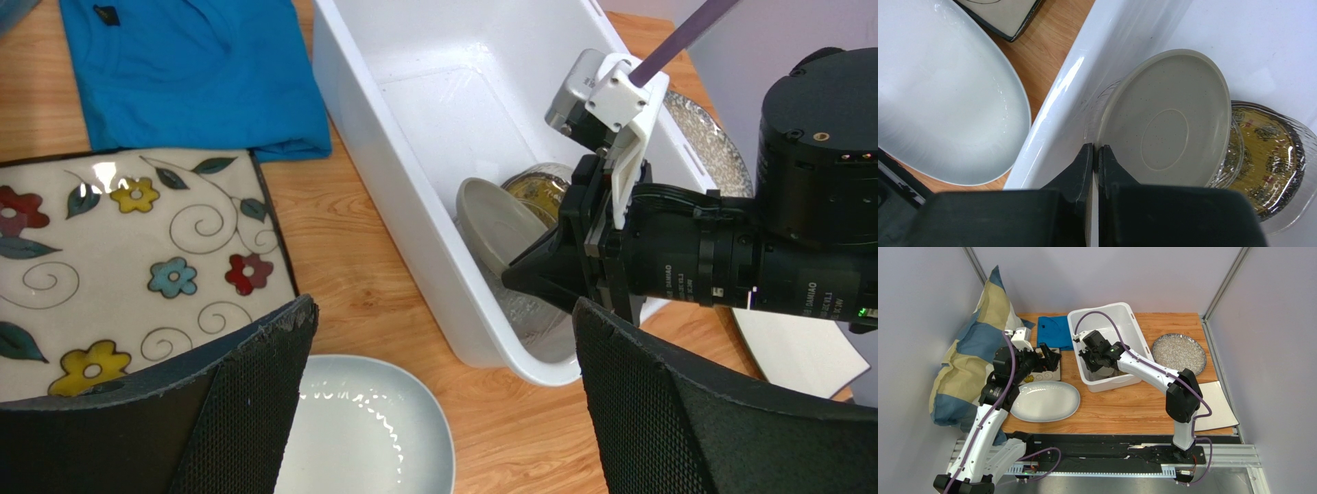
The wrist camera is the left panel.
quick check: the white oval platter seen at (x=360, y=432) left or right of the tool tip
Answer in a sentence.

Measured against the claw, the white oval platter seen at (x=360, y=432) lies left.

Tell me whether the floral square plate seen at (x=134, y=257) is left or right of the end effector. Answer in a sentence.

Relative to my fingers, the floral square plate seen at (x=134, y=257) is on my left.

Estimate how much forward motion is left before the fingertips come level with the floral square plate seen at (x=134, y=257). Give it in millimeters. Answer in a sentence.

To be level with the floral square plate seen at (x=134, y=257), the gripper must still advance 147 mm.

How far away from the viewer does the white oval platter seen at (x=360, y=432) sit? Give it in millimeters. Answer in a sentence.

The white oval platter seen at (x=360, y=432) lies at roughly 383 mm from the camera.

